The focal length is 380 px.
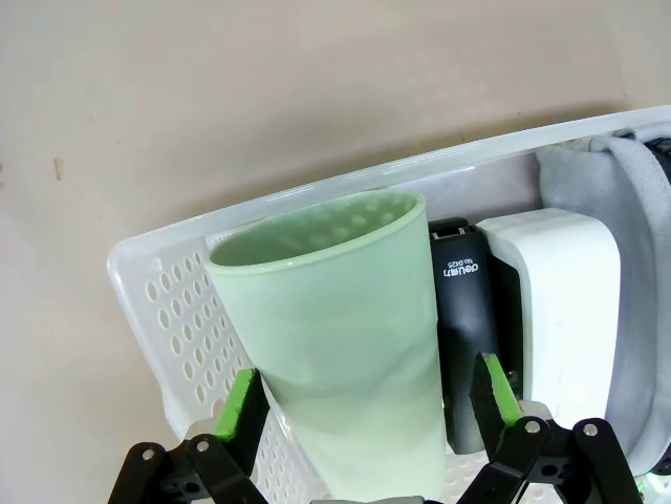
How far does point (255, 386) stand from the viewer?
0.412 ft

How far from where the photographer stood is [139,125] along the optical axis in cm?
17.8

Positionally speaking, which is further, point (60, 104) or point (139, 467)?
point (60, 104)

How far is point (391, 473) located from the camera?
13.7 centimetres

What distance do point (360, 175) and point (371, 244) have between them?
0.094m

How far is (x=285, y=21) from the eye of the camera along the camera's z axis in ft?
0.554

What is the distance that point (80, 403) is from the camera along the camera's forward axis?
21.9cm

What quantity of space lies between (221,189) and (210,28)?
0.289 ft

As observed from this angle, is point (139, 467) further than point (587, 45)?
No

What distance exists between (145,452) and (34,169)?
19.7cm

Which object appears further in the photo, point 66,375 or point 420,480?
point 66,375

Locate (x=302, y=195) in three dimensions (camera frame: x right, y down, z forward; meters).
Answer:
(-0.017, -0.031, 0.188)

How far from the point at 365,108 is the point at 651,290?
16.5 centimetres

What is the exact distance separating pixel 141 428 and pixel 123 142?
7.47 inches

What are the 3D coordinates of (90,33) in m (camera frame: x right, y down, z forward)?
(-0.145, -0.132, 0.163)

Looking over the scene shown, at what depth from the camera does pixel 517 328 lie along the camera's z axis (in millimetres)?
151

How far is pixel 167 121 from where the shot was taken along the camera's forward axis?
179mm

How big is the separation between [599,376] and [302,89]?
0.200m

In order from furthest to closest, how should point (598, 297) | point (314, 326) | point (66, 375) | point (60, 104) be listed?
point (66, 375) > point (60, 104) > point (598, 297) > point (314, 326)

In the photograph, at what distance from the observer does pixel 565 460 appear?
7.9cm

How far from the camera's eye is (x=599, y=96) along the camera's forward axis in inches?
7.09

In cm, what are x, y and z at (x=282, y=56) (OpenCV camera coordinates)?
(-2.7, -10.2, 17.4)

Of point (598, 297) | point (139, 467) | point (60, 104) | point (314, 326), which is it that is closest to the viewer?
point (139, 467)
